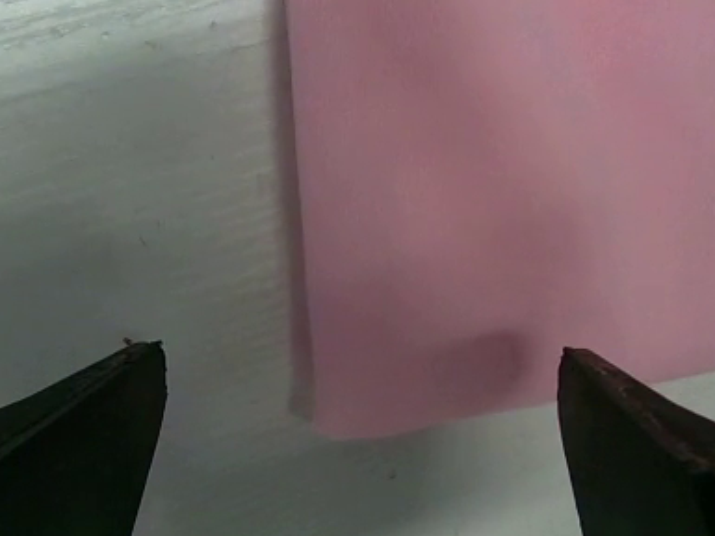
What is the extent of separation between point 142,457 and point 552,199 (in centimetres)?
11.4

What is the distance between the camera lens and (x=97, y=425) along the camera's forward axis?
0.389 ft

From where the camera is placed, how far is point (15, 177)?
14.6cm

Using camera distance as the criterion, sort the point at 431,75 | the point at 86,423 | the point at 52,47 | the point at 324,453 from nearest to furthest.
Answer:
the point at 86,423, the point at 52,47, the point at 431,75, the point at 324,453

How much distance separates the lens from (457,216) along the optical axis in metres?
0.176

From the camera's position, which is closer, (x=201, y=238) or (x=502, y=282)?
(x=201, y=238)

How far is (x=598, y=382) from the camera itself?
0.119 m

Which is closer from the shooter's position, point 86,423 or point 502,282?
point 86,423

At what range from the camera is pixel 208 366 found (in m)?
0.169

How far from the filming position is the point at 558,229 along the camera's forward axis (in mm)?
186

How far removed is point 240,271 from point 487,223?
0.061 meters

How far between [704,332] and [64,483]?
0.180 metres

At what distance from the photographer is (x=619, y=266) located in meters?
0.195

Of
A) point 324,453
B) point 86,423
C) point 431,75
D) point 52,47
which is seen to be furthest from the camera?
point 324,453

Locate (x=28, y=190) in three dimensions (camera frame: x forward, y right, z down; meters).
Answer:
(0.147, -0.065, -0.016)

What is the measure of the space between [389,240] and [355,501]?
72 millimetres

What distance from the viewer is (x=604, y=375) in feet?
0.400

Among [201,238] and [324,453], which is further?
[324,453]

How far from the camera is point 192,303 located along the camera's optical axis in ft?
0.536

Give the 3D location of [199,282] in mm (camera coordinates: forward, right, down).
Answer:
(163, -35, 3)

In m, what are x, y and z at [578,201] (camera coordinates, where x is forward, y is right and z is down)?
(0.185, 0.057, -0.017)

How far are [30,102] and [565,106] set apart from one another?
0.391 feet

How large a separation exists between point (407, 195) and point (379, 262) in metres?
0.017
